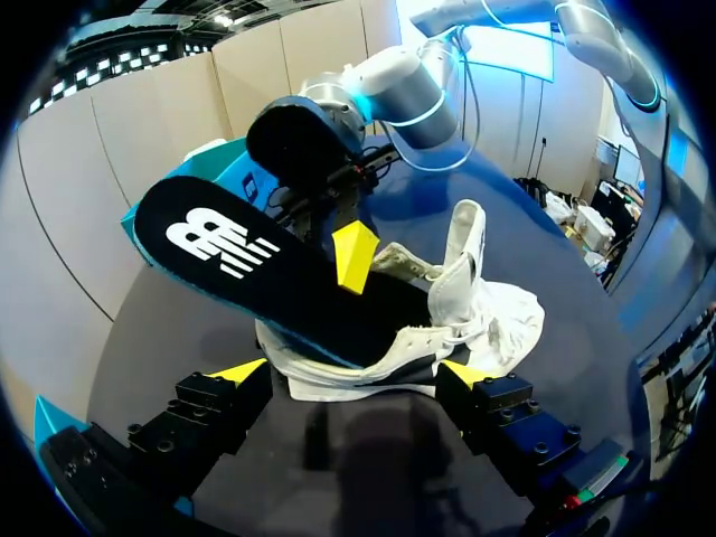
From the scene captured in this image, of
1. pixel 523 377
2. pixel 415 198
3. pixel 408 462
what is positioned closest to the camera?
pixel 408 462

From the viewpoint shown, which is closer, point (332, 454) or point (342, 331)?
point (342, 331)

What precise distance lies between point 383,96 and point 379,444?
359 millimetres

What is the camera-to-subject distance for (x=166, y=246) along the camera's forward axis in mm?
67

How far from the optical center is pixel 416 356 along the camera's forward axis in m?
0.157

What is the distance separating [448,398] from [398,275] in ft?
0.373

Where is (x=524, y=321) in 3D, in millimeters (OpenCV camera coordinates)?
(159, 44, 179)

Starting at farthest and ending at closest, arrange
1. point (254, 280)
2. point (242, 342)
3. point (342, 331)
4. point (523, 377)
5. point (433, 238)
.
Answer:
point (433, 238) → point (242, 342) → point (523, 377) → point (342, 331) → point (254, 280)

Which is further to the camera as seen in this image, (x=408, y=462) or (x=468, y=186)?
(x=468, y=186)

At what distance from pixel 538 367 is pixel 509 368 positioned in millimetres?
86

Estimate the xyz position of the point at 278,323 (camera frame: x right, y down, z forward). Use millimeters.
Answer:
(-35, 22, 100)

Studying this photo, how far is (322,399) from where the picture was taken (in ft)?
0.687

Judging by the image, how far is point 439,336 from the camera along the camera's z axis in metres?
0.153

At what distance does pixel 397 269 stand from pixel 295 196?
0.107 metres

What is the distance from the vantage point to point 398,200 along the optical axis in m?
0.454

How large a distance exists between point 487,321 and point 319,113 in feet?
0.688

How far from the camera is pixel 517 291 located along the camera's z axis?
0.206 m

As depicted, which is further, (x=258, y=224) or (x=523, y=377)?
(x=523, y=377)

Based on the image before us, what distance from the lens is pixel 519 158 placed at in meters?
1.707

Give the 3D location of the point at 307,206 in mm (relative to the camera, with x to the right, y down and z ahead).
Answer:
(-41, -57, 189)

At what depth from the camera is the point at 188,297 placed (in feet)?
1.080

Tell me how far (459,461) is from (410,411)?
2.98 inches

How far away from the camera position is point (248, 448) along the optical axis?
0.176 m
